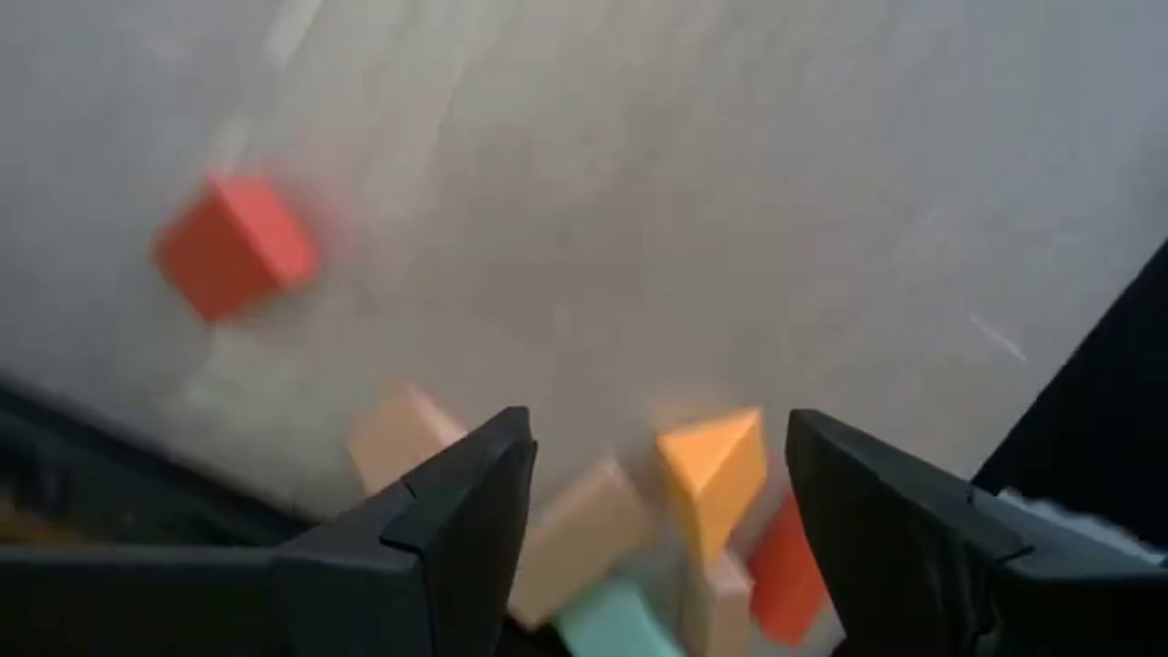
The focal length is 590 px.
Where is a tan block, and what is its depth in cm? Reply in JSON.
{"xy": [594, 526], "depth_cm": 22.2}
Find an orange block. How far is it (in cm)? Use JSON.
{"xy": [238, 249], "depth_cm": 15.6}
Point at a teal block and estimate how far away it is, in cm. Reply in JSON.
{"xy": [610, 628], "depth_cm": 20.3}
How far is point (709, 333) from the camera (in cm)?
21.4
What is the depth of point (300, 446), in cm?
19.7
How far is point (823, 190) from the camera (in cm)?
20.8
